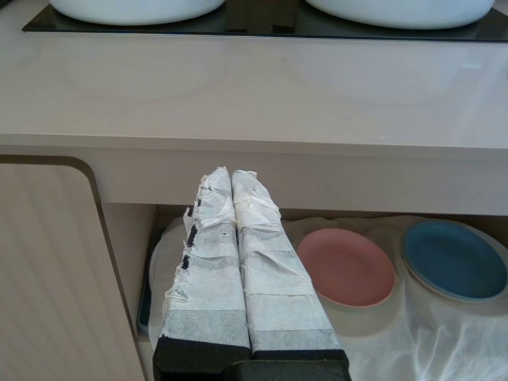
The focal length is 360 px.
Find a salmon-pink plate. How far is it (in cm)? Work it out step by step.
Pixel: (346, 267)
Edge pixels: (329, 228), (369, 305)
Size in the image = sqrt((369 - 329)^2 + (305 - 228)^2) = 87 px
Real size: about 18.2 cm
Distance = focal length * real size / size in the image = 360 * 18.2 / 87 = 75.3 cm
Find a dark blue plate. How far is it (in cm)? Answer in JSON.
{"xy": [453, 260], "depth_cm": 74.4}
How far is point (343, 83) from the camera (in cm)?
43.8
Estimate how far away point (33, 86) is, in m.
0.43
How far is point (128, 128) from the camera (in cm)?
36.9
